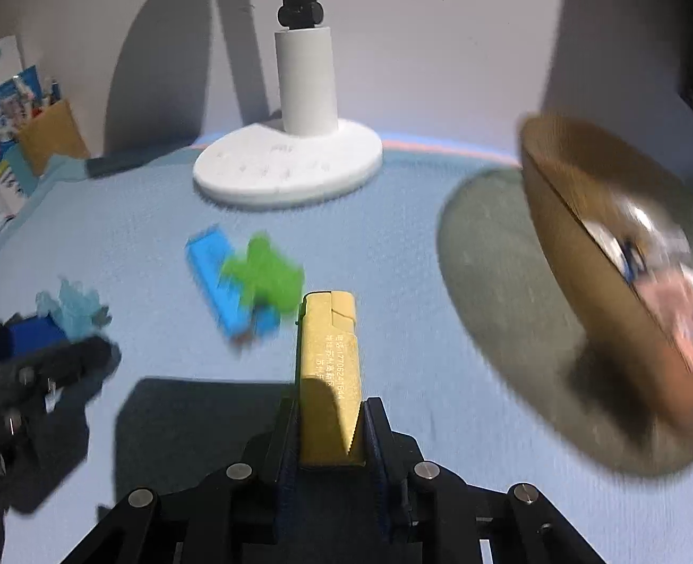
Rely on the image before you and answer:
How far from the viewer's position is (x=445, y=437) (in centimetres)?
11.5

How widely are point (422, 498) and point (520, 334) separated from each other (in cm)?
11.1

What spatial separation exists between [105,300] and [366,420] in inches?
6.85

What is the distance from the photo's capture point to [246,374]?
13.5 centimetres

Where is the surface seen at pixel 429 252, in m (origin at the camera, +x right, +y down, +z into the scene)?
(0.048, -0.017, 0.185)

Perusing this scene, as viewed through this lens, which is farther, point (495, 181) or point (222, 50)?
point (222, 50)

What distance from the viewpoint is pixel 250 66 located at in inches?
11.36

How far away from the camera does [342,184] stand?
0.705 feet

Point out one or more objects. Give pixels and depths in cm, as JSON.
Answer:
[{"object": "blue box", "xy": [225, 288], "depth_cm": 15.1}, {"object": "tilted brown bowl", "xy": [605, 288], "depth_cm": 8.5}, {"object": "green figurine", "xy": [265, 275], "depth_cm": 14.4}, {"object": "flat yellow box", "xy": [330, 368], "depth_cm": 12.0}]

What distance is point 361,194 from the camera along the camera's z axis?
22.4cm

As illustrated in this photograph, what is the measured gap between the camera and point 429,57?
0.838 ft

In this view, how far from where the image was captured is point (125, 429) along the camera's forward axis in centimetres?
11.3

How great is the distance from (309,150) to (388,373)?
0.184 meters

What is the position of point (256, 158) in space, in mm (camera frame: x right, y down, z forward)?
(-68, -98, 238)

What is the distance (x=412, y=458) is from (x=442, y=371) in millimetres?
62

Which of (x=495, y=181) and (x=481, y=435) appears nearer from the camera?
(x=481, y=435)

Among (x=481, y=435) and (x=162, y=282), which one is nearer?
(x=481, y=435)

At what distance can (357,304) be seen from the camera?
0.526ft
